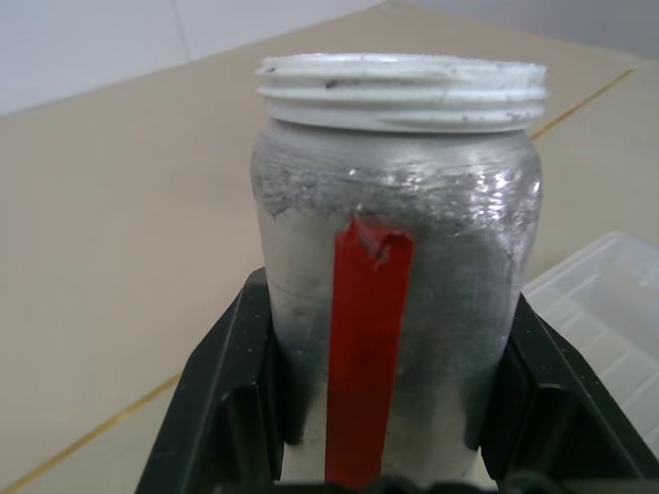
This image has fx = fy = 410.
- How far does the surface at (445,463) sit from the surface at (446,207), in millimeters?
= 46
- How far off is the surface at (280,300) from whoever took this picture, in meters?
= 0.063
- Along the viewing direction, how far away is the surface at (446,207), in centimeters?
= 5.4
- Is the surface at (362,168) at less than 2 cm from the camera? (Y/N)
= N.
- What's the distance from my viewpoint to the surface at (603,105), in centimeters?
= 42.5
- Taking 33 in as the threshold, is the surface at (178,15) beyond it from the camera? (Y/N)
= N.
